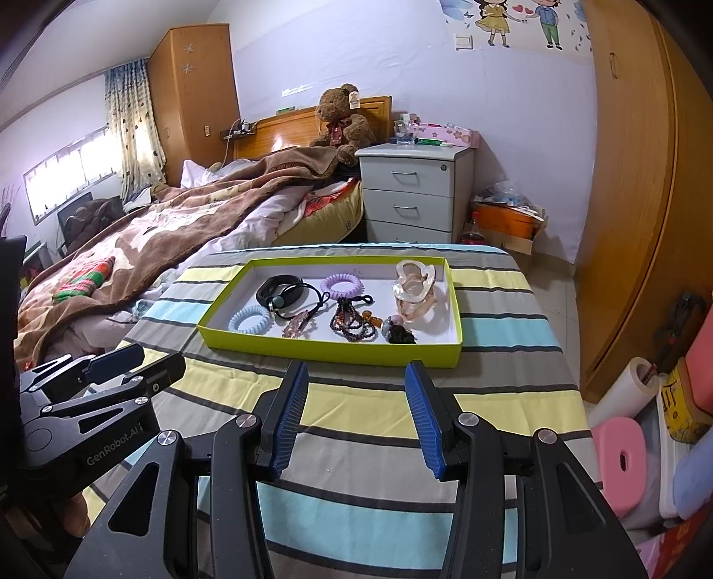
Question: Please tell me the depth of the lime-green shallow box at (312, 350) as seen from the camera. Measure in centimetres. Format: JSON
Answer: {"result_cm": 24.9}

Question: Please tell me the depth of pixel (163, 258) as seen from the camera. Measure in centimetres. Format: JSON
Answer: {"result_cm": 62.6}

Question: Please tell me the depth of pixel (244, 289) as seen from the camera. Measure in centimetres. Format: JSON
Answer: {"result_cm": 36.7}

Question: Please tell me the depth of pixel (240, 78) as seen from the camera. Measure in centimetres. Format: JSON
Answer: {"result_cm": 158.7}

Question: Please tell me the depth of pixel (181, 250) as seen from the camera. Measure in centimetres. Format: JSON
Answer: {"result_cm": 66.1}

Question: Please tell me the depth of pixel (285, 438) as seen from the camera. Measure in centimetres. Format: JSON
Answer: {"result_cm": 7.6}

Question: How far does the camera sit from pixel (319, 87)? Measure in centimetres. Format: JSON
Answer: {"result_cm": 135.6}

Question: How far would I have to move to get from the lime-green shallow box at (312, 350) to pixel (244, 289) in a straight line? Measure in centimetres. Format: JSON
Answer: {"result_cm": 17.6}

